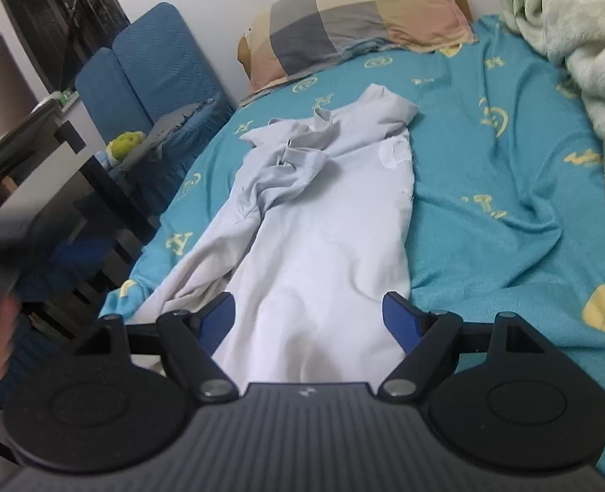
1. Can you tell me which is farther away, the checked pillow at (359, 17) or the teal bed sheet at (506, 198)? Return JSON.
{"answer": "checked pillow"}
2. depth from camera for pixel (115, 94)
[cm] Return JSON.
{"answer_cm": 113.8}
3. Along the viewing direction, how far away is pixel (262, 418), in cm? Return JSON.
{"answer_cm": 5.1}
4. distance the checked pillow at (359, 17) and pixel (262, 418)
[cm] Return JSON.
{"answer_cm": 96.8}
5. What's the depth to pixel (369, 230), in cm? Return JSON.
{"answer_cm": 25.4}
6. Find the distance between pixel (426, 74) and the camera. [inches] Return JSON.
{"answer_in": 20.4}
